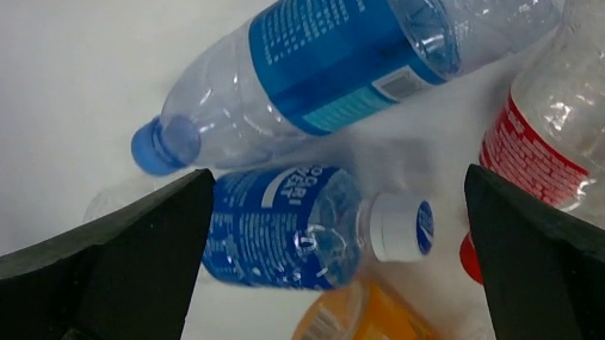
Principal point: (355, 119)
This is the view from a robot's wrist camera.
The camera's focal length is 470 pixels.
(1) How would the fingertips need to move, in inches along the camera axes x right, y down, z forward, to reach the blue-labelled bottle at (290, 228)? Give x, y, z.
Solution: (-1.0, 1.2, 2.6)
